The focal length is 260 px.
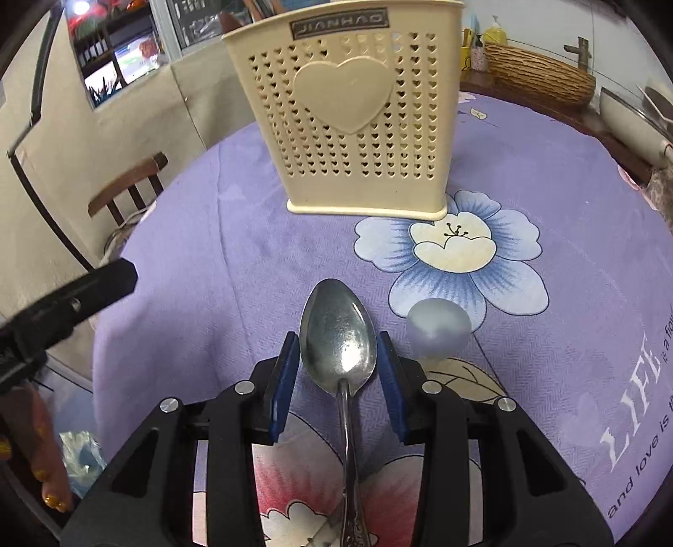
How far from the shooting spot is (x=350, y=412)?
0.357 ft

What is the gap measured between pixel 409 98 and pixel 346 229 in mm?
105

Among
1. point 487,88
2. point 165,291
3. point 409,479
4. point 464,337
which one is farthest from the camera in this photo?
point 487,88

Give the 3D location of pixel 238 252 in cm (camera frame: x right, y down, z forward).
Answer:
(-7.8, -1.6, 19.7)

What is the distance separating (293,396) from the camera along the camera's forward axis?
0.403ft

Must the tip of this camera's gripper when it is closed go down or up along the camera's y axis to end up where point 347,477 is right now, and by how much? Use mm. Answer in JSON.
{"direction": "down", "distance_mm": 56}

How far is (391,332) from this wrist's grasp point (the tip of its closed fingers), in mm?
31

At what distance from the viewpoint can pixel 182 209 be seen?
26.3cm

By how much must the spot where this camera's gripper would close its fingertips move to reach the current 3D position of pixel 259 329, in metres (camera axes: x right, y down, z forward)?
(-0.048, -0.001, 0.022)

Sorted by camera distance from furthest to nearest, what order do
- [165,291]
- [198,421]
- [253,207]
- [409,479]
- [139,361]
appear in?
[253,207], [165,291], [139,361], [409,479], [198,421]

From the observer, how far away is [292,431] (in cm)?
11.1

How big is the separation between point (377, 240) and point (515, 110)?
0.458m

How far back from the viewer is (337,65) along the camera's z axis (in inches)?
4.29

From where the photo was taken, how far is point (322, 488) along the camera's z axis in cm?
9.0

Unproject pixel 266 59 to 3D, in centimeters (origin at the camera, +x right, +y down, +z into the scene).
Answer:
(-4.1, -12.5, 11.0)

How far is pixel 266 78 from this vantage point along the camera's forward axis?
122 millimetres

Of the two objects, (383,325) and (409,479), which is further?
(383,325)

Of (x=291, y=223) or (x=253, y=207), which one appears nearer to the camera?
(x=291, y=223)

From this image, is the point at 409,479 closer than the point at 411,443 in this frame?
No

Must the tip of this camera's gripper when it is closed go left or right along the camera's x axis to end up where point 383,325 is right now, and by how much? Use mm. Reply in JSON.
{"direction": "right", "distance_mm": 25}

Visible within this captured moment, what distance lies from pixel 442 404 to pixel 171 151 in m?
1.024

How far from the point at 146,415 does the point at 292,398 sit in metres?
0.110

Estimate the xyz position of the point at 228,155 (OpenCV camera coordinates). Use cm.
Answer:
(-16.0, -17.2, 33.3)

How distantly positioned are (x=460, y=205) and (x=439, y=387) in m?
0.161

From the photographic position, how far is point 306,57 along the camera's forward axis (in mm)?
108

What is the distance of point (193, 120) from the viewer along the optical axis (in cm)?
71.5

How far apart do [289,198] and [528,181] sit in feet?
0.778
